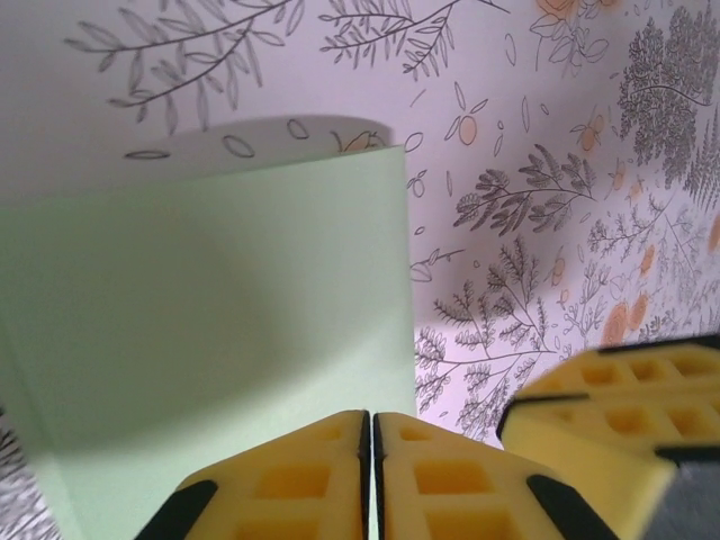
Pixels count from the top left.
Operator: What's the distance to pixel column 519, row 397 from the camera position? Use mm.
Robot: Around 123 mm.
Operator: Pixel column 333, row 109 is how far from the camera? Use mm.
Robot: Around 109 mm.
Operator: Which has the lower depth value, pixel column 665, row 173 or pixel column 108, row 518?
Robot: Pixel column 108, row 518.
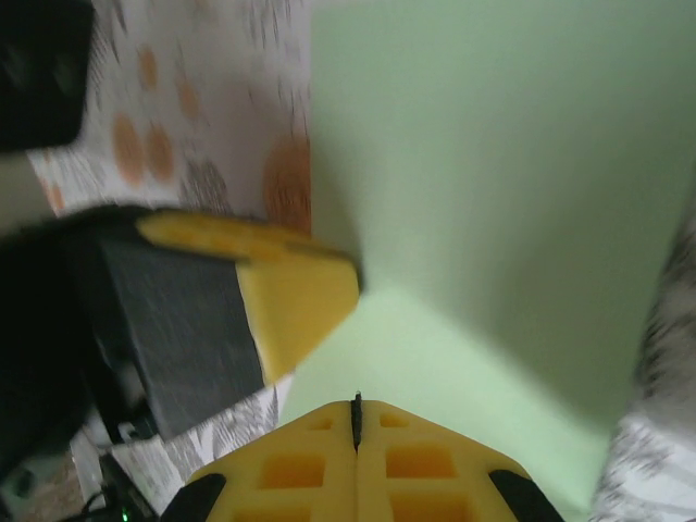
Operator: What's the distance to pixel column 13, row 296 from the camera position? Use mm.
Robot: Around 96 mm.
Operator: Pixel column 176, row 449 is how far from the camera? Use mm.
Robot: Around 302 mm.
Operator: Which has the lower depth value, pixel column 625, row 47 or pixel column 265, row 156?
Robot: Pixel column 625, row 47.
